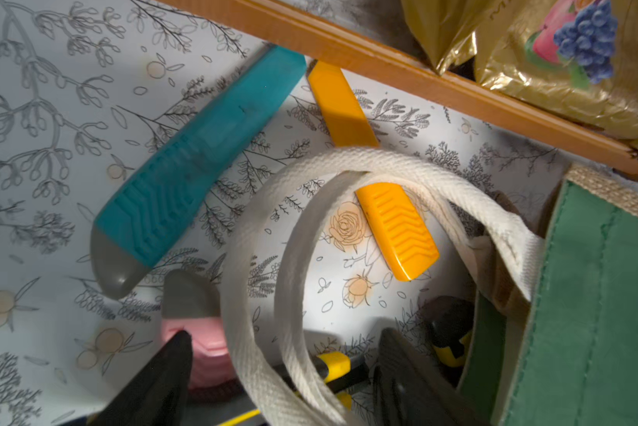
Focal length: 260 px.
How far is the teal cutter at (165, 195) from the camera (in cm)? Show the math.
Real span ≈ 14.9 cm
Edge pixels: (94, 274), (294, 52)
Span in pixels = sqrt((294 - 94)^2 + (274 - 52)^2) = 299 px
Distance from the camera = focal length * real span / span in pixels = 260 * 14.9 / 299 = 13.0 cm
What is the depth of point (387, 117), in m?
0.182
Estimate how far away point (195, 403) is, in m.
0.110
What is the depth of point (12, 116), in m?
0.120
